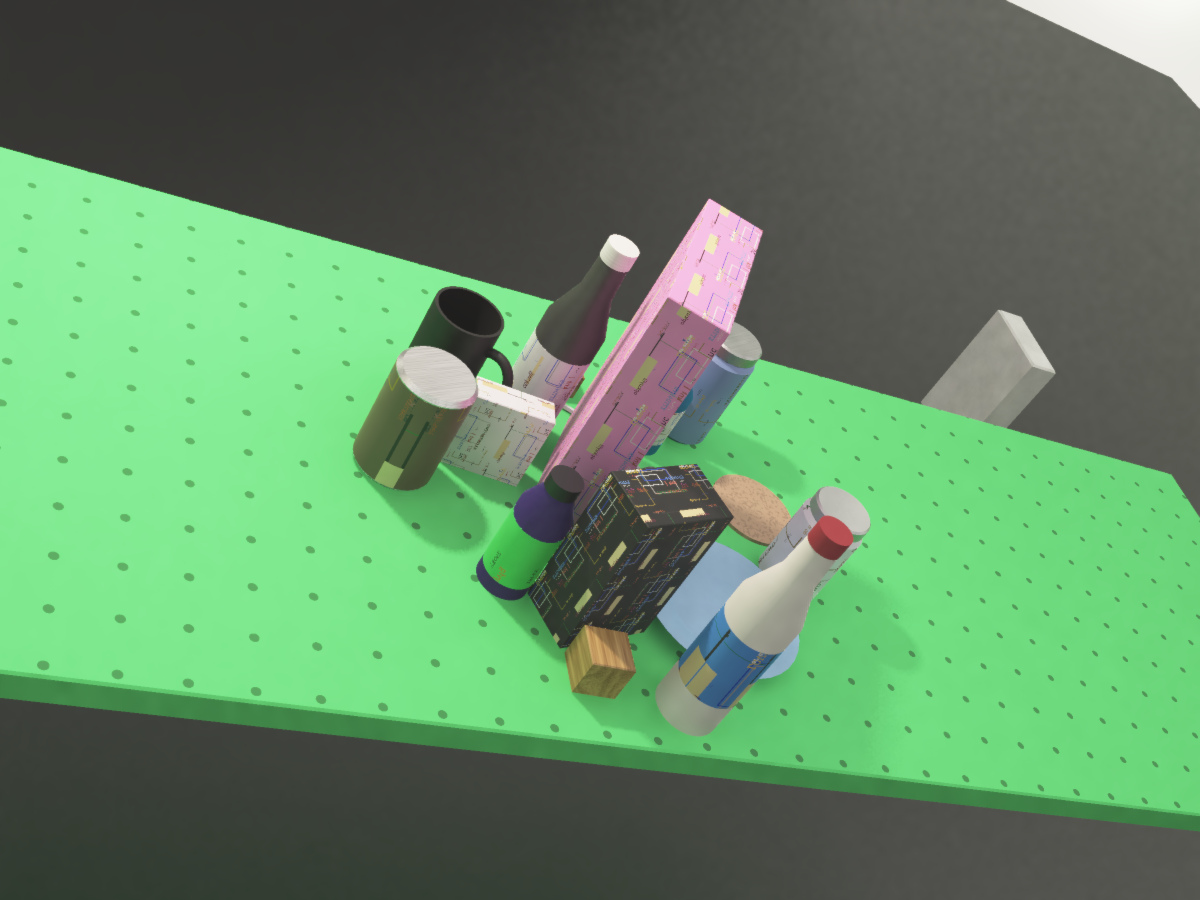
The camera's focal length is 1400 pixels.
[request] what depth is the box seen at (629, 551) at
(Unit: millimeters)
[reply] The box seen at (629, 551) sits about 1095 mm away.
[request] Who's closer to the camera, the block seen at (599, 662) or pixel (667, 433)?
[reply] The block seen at (599, 662) sits closer.
[request] Do you think pixel (504, 578) or pixel (87, 554) is closer to the camera?
[reply] Pixel (87, 554), I think.
[request] Which is at a greater distance from the camera, pixel (706, 707) or pixel (712, 555)?
[reply] That would be pixel (712, 555).
[request] Tell me the distance between the box seen at (629, 551) and the bottle seen at (573, 328). (Unit: millimeters)
[reply] ~241 mm
